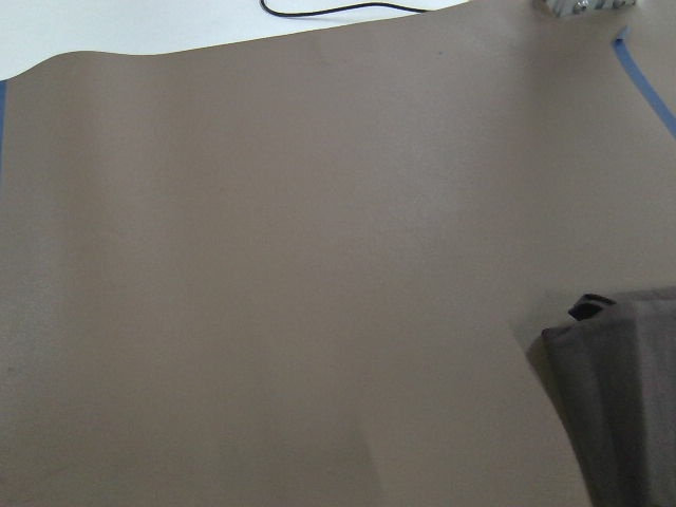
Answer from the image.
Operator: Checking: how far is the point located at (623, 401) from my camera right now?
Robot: about 0.238 meters
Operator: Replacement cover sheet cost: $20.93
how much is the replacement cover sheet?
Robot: $20.93
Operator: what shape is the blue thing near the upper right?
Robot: It's a long, narrow strip with a slight curve.
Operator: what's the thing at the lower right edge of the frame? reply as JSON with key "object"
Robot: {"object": "dark grey folded fabric"}
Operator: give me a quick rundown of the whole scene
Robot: A brown, slightly wavy sheet covers most of the view, with a white area and a thin black cable along the top. Dark grey fabric sits at the lower right. There are blue strips at the left edge and upper right, plus part of a metallic piece at the top right.
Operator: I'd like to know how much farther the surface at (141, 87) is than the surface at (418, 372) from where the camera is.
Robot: about 0.074 meters
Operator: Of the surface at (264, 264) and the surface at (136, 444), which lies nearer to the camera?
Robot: the surface at (136, 444)
